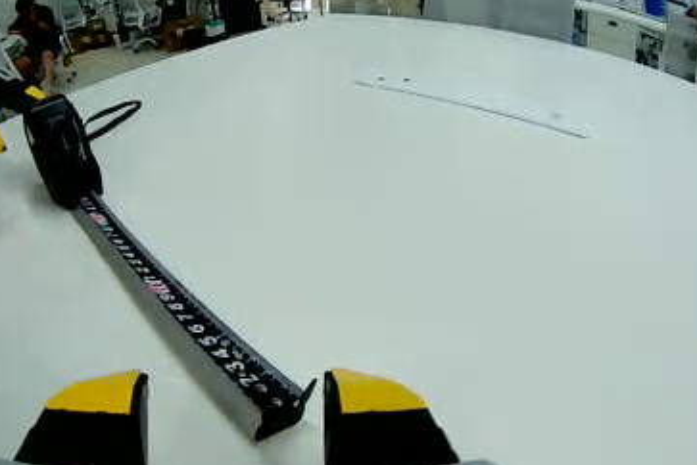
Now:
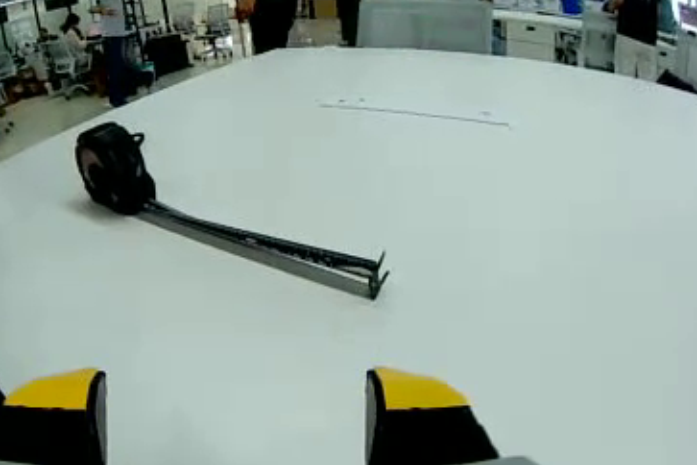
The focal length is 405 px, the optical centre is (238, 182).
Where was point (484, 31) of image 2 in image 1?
[564, 18]
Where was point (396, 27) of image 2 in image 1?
[470, 4]
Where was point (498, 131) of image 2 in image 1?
[569, 147]
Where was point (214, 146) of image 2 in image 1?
[205, 127]
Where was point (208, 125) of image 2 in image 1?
[215, 98]
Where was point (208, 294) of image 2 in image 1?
[85, 346]
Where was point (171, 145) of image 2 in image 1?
[163, 119]
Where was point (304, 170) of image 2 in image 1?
[294, 173]
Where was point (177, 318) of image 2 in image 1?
[40, 368]
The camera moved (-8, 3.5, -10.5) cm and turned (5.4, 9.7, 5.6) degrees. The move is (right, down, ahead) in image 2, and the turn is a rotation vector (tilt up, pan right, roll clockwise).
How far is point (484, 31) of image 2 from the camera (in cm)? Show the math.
Same point in image 1: (564, 18)
Lens distortion: too large to triangulate
Depth: about 94.5 cm
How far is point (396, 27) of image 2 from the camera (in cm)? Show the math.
Same point in image 1: (470, 4)
Lens distortion: too large to triangulate
Depth: about 112.3 cm
